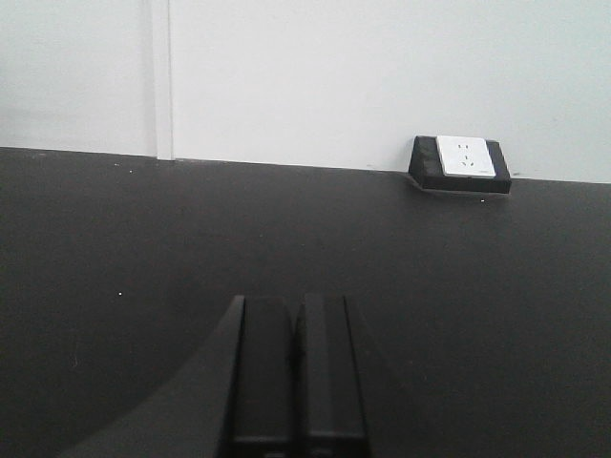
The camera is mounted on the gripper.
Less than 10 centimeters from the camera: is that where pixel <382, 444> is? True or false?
True.

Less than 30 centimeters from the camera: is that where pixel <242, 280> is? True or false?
False.

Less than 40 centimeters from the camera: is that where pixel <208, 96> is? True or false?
False.

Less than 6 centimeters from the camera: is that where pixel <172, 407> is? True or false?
False.

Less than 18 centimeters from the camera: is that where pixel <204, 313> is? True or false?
False.

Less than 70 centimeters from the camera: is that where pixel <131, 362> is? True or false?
True.

